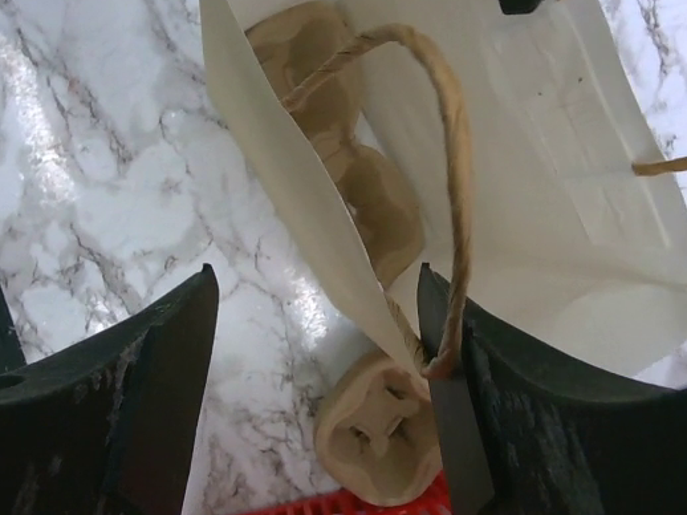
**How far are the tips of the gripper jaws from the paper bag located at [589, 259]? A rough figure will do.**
0.18 m.

